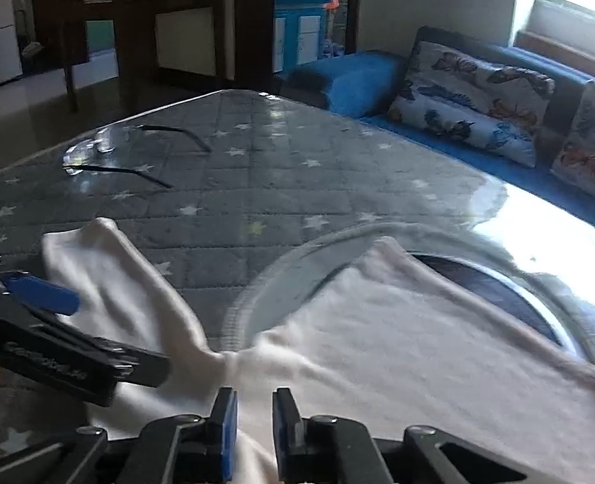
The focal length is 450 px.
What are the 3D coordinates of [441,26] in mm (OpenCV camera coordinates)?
(689, -1019, 1847)

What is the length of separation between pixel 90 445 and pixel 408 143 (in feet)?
2.137

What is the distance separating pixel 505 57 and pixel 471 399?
1804 mm

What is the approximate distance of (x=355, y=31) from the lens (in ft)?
6.975

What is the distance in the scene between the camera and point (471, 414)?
0.273 meters

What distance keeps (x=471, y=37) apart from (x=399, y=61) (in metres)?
0.368

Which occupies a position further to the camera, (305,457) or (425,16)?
(425,16)

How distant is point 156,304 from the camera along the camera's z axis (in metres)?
0.335

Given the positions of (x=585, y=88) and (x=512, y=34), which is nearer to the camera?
(x=585, y=88)

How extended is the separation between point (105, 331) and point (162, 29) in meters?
3.140

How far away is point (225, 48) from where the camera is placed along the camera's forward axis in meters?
2.732

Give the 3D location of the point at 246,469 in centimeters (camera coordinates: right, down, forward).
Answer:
(-2.5, 12.0, 21.3)

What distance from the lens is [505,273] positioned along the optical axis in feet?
1.351

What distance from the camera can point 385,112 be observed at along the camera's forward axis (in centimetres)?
175.6

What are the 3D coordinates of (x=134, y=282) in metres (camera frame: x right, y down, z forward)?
(-0.135, 0.032, 0.353)

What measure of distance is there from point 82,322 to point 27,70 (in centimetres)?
468.9

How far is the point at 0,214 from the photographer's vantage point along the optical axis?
44.0 cm

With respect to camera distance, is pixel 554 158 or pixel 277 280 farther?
pixel 554 158

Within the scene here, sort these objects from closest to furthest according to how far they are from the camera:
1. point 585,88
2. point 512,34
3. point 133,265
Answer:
point 133,265, point 585,88, point 512,34

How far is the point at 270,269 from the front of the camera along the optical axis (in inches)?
15.22

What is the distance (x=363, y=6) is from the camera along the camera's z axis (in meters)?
2.034

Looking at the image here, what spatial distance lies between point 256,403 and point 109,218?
0.273m

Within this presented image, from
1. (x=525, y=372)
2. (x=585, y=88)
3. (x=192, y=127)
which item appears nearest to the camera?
(x=525, y=372)
